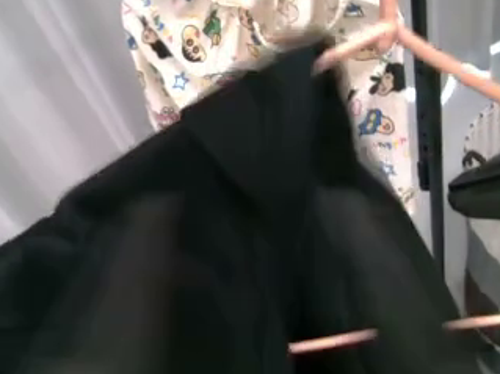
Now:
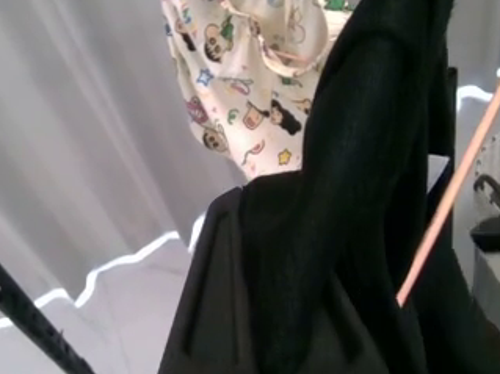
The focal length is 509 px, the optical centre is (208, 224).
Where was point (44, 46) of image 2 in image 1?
[38, 42]
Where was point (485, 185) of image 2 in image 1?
[472, 160]
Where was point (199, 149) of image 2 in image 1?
hidden
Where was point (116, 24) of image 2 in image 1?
[108, 17]
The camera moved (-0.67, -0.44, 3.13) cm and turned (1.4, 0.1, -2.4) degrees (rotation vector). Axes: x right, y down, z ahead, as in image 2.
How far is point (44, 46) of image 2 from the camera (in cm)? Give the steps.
Same point in image 1: (38, 42)
Lens distortion: small
With the camera's turn undone = (38, 42) rotated by (-1.4, -0.1, 2.4) degrees = (46, 49)
Parallax in y = 49 - 46 = 3 px, too small to triangulate
Depth ≈ 123.2 cm
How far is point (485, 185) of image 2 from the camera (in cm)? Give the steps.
Same point in image 1: (472, 160)
Lens distortion: small
With the camera's turn undone = (472, 160) rotated by (-1.4, -0.1, 2.4) degrees = (472, 184)
Parallax in x = 472 - 485 = -13 px
Pixels from centre = 472 - 208 = 264 px
Depth = (focal length * move right - pixels from centre * move ahead) / parallax = (509 * (-0.67) - 264 * 3.13) / (-13) = (-341.03 - 826.32) / (-13) = -1167.35 / (-13) = 89.8 cm
